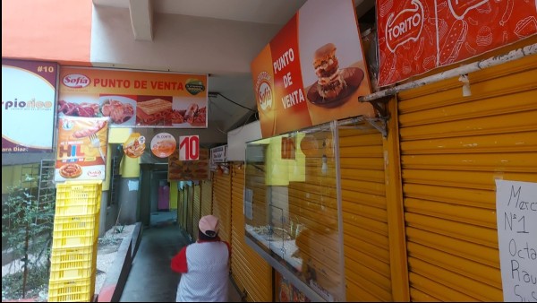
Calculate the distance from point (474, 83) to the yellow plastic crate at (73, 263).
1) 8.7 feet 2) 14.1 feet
2
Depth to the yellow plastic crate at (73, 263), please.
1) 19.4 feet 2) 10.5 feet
2
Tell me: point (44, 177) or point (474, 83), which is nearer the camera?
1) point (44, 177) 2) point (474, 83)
2
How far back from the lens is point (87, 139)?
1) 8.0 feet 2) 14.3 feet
2
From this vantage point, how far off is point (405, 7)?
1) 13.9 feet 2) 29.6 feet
1
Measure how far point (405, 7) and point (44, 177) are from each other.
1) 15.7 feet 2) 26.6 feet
1
